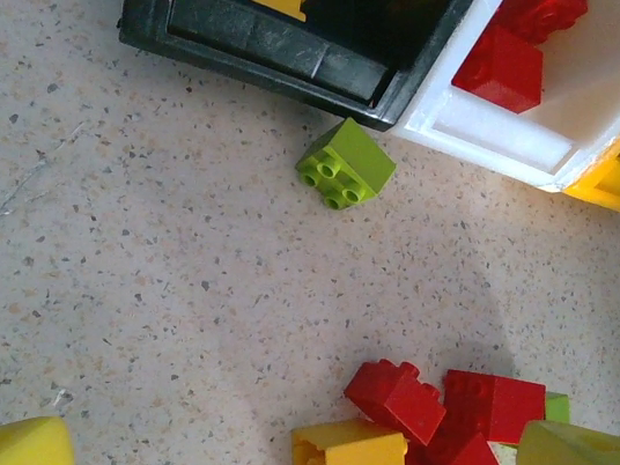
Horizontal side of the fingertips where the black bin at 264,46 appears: left
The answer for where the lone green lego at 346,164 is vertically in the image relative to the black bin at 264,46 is down.
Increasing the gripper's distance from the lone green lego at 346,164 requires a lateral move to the left.
